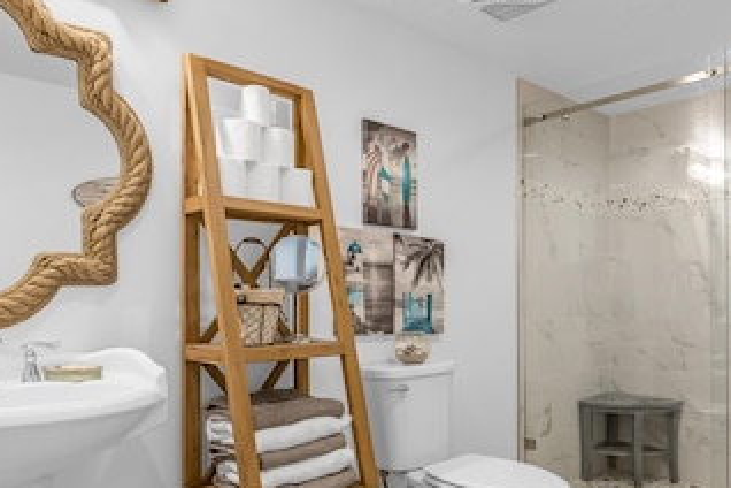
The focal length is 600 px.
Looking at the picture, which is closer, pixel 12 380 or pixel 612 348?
pixel 12 380

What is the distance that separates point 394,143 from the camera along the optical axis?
8.00 feet

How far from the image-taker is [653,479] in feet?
10.1

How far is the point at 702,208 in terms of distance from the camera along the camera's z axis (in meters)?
3.14

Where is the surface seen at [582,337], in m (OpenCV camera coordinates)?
(1.15, 0.52, 3.30)

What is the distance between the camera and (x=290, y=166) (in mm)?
1839

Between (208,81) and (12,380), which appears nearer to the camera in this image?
(12,380)

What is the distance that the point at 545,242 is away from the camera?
3130mm

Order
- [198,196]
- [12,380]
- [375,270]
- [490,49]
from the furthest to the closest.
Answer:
[490,49] → [375,270] → [198,196] → [12,380]

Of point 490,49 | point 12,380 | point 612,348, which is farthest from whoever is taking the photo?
point 612,348

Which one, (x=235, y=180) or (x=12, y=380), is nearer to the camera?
(x=12, y=380)

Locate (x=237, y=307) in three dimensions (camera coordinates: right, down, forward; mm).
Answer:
(-352, 179, 1611)

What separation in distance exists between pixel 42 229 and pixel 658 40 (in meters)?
2.55

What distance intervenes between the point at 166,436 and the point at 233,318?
0.47m

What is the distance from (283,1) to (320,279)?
3.09ft

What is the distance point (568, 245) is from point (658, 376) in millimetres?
861

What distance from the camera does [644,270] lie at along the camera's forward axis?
3309 millimetres

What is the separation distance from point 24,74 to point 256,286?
32.8 inches

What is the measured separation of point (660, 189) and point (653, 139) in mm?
274

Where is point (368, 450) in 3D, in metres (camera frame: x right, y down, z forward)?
(0.01, 0.60, 1.69)

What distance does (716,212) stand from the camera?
117 inches

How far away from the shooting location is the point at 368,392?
216 cm

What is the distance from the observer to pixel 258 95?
1.81 metres
